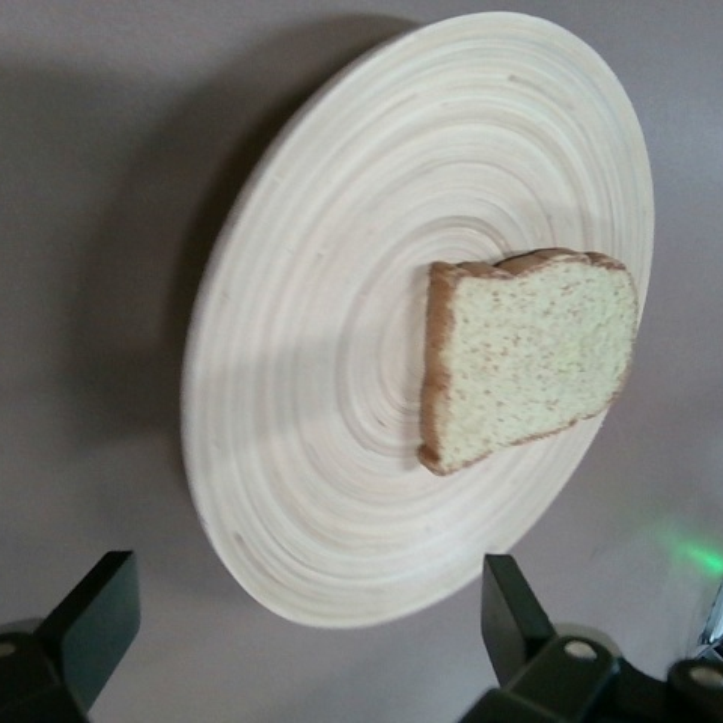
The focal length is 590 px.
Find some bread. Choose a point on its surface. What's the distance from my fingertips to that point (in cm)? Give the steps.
Where the fingertips would meet: pixel (310, 588), depth ≈ 16.4 cm
Bread: pixel (530, 335), depth ≈ 32.1 cm
Forward = object depth − fingertip depth = 32.1 − 16.4 = 15.7 cm
Right of the fingertips ≈ 11.2 cm
Down from the fingertips ≈ -8.0 cm
Distance = √(forward² + right² + down²) = √(15.7² + 11.2² + (-8.0)²) = 20.9 cm
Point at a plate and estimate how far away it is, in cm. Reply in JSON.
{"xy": [481, 139], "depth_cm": 26.6}
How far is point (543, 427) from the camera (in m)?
0.35
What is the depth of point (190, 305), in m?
0.24
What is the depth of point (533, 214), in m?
0.31
